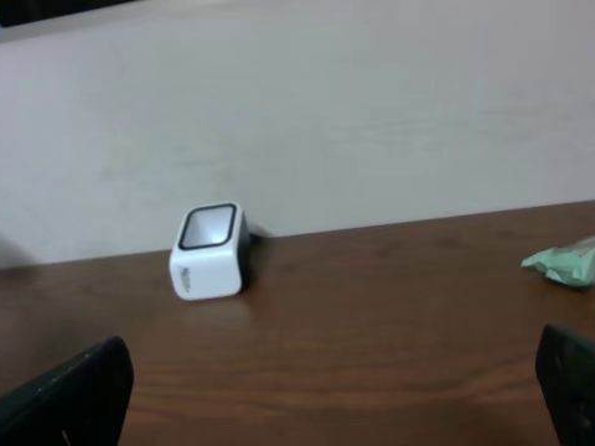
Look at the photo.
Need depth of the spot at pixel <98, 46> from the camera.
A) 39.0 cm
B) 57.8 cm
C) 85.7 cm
B)

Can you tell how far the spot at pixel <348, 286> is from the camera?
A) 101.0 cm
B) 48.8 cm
B)

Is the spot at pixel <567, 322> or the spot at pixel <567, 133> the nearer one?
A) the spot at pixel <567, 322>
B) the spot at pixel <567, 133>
A)

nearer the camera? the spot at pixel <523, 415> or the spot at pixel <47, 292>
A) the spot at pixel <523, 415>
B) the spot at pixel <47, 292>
A)

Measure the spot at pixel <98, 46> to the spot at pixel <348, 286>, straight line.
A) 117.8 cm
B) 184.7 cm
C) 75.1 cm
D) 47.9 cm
D)

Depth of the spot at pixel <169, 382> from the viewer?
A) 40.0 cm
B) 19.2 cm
A)

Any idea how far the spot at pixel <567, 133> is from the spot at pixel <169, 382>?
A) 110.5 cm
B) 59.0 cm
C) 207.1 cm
B)

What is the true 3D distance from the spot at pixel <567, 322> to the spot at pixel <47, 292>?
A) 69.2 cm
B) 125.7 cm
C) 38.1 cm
A)

